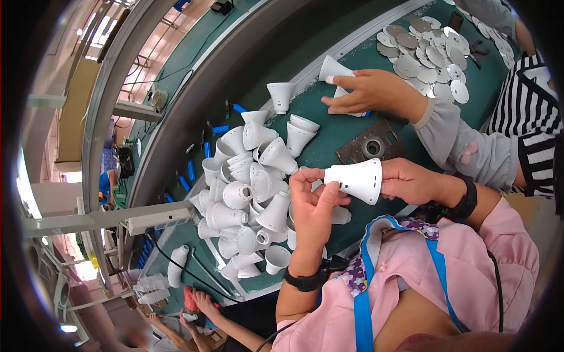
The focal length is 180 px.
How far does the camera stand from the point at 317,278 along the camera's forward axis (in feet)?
0.865

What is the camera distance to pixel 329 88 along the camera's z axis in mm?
380

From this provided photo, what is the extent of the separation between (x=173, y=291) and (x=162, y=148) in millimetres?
811

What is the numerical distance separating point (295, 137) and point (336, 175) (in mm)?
160

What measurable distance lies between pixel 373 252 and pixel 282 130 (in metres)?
0.334

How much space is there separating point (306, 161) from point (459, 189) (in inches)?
12.40

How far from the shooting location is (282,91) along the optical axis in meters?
0.373

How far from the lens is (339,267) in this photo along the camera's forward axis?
26.0 centimetres

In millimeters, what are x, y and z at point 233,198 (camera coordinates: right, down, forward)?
(-128, 51, 379)

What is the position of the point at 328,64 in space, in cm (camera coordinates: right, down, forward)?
(7.6, -23.5, 32.3)

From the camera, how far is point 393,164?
0.204 m

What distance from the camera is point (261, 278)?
0.456 m

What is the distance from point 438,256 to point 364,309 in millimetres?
105

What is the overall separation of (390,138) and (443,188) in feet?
0.581

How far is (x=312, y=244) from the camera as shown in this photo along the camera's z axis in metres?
0.240

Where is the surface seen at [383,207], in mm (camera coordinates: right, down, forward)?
(194, 68, 348)

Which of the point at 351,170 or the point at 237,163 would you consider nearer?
the point at 351,170

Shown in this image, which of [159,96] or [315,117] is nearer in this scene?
[315,117]

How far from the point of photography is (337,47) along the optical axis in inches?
14.38

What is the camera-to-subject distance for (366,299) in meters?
0.169

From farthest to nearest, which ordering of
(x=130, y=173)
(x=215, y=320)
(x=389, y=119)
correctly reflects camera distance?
(x=130, y=173), (x=215, y=320), (x=389, y=119)

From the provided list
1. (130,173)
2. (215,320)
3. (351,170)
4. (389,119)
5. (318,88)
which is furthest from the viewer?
(130,173)

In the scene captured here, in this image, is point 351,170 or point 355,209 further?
point 355,209
